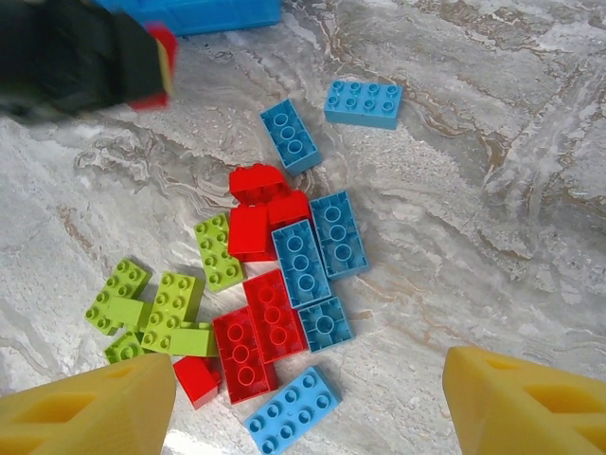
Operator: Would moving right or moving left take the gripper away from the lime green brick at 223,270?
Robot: right
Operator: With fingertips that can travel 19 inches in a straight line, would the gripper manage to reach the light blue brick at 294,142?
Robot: yes
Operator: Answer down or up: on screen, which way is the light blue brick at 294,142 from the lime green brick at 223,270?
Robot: up
